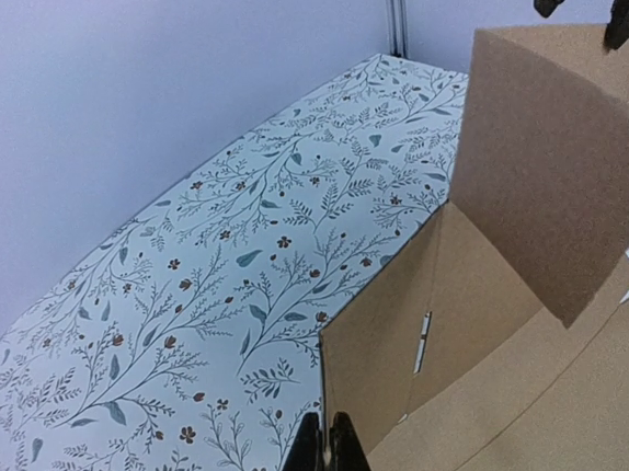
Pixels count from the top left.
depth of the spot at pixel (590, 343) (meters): 0.267
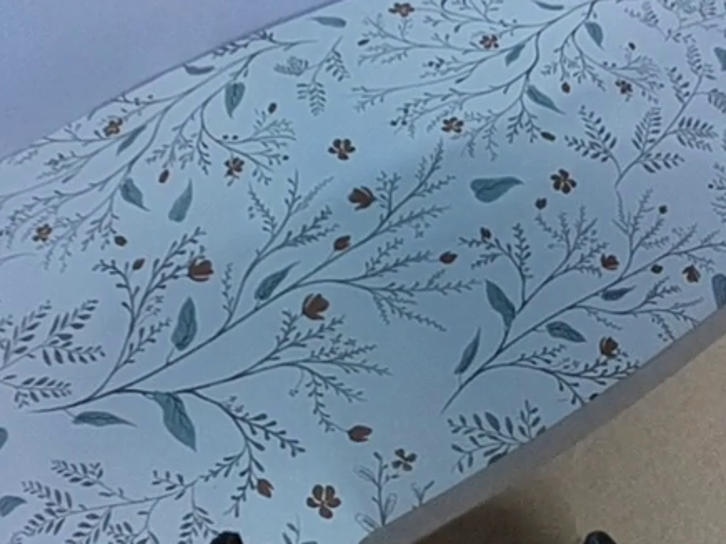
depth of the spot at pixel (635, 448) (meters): 0.101
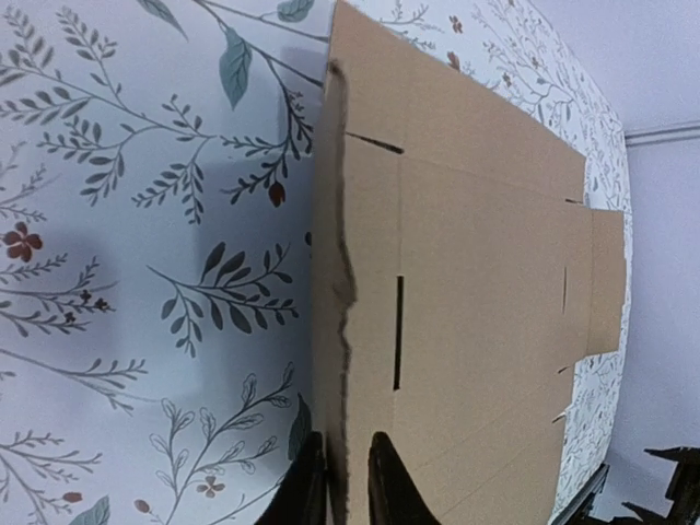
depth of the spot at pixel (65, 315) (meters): 0.109
